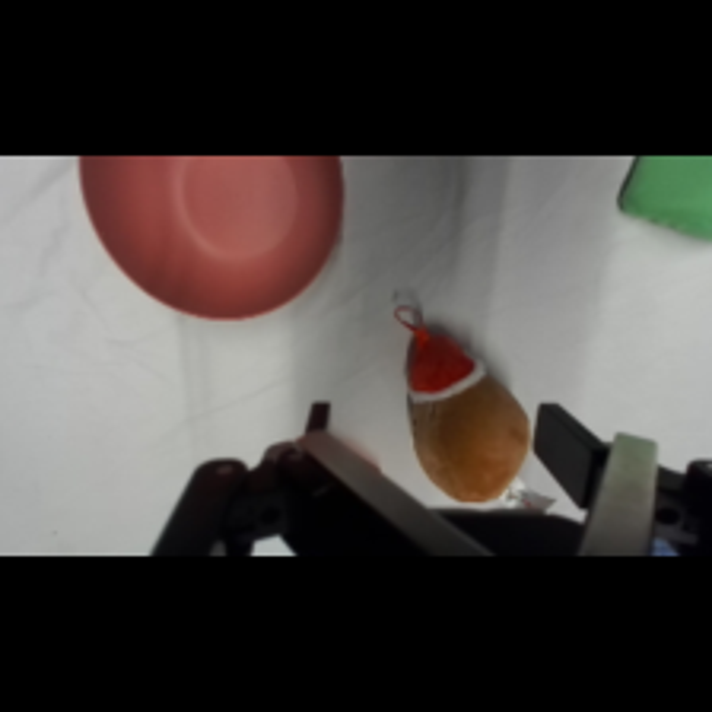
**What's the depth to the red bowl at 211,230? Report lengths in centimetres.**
31.4

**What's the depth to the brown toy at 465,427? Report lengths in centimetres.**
28.7

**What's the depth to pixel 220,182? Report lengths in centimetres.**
30.3

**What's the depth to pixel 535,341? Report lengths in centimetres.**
34.3

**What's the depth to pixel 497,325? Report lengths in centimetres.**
34.0

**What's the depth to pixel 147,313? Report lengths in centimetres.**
33.9

